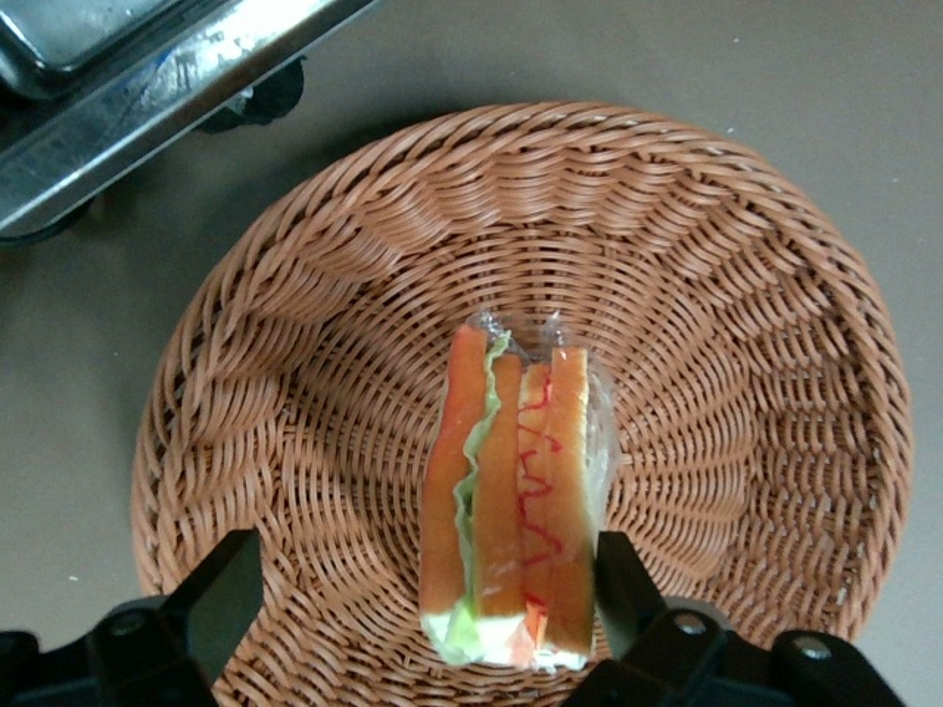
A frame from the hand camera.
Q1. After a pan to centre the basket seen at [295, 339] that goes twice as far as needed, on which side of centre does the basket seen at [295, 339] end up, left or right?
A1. right

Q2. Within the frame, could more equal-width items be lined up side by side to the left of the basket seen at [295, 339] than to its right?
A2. no

